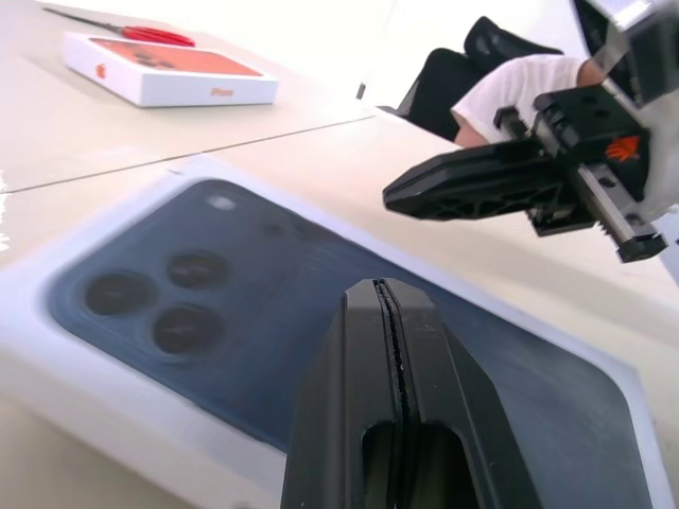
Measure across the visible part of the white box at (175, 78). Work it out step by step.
Physical span ≈ 19.8 cm
Opposite edges: (66, 64), (276, 91)
Span in the image = √((276 − 66)² + (91 − 64)²) = 212 px
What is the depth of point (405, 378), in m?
0.062
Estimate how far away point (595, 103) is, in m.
0.174
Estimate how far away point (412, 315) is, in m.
0.075
